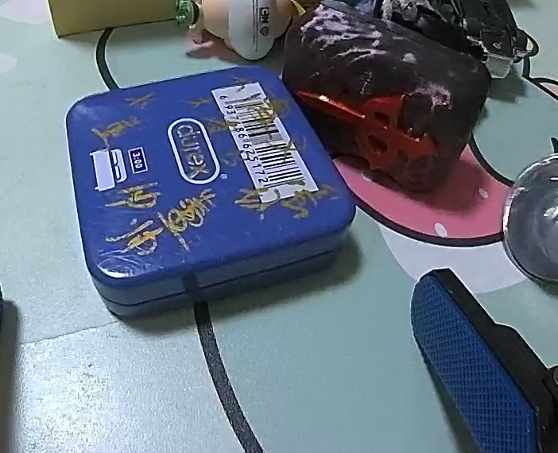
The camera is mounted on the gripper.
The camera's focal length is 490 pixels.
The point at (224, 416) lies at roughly 10.2 centimeters from the camera.
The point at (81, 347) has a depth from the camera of 10.6 centimeters.
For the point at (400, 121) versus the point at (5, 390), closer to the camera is the point at (5, 390).
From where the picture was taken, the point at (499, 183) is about 15.3 centimeters away.
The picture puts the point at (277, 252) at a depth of 10.9 centimeters.
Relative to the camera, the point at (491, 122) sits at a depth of 17.0 centimeters.
